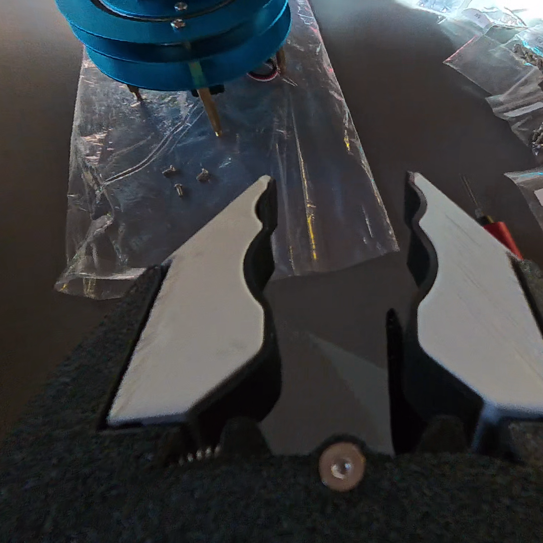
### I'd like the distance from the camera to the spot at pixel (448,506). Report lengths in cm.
4.9 cm

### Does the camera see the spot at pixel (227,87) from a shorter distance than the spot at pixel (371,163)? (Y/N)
N

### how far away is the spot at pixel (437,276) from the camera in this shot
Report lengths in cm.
8.3 cm

